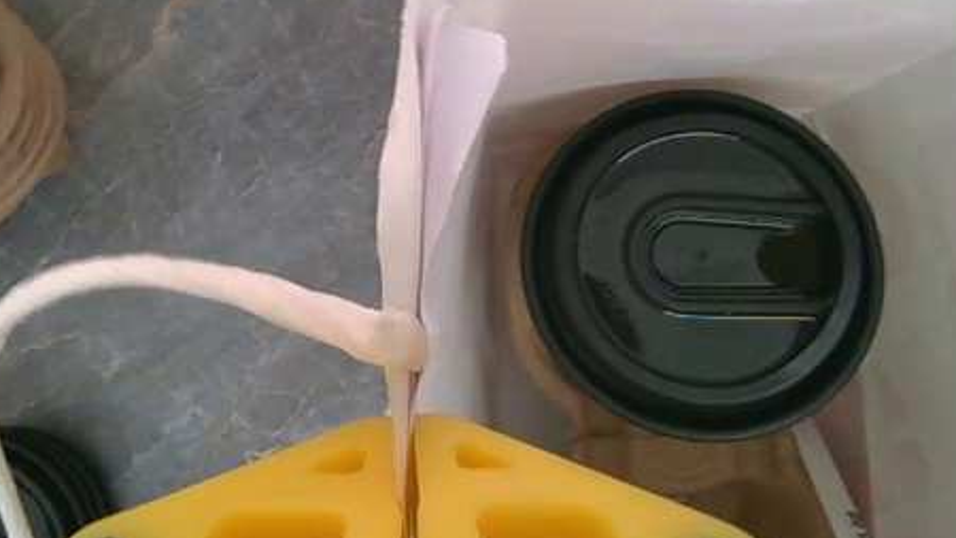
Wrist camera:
Q1. Looking at the gripper camera image, is the black lid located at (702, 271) wider than 16 cm?
A1. nope

Q2. Does the black lid have to shift right or left so it's in the horizontal middle of the photo?
A2. left

